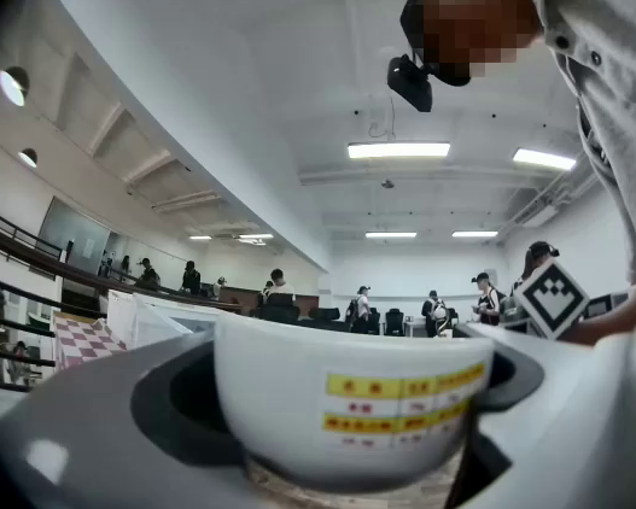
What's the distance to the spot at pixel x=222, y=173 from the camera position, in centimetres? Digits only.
175.4
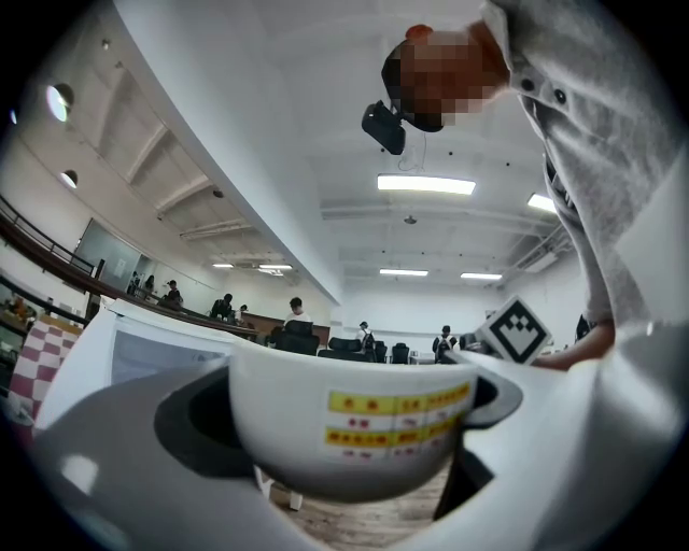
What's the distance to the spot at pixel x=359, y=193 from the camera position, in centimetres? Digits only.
294.8
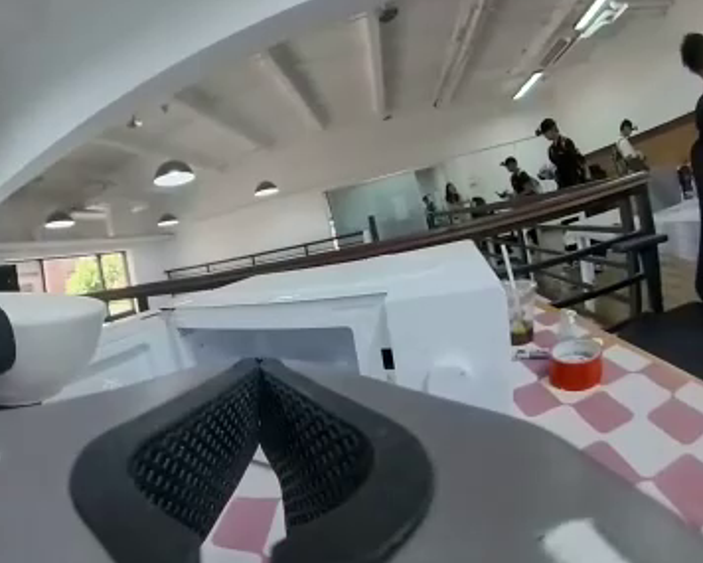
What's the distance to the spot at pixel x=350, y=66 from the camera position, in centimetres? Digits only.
410.8
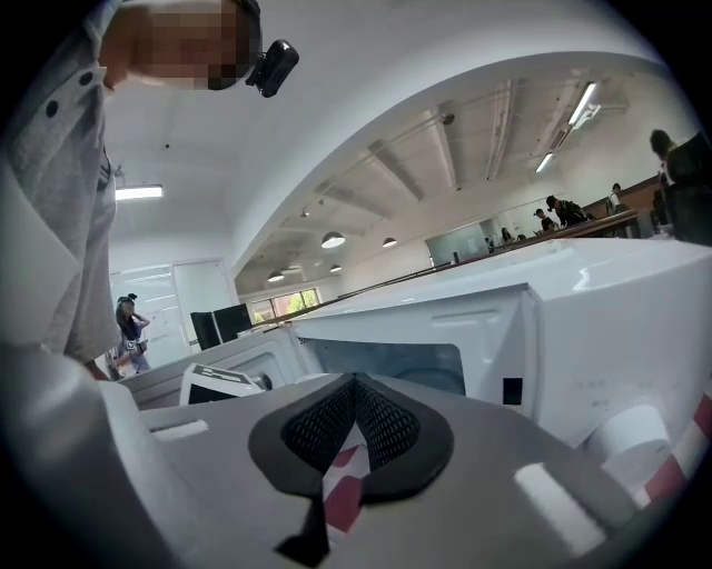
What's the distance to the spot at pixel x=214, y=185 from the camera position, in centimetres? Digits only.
223.9
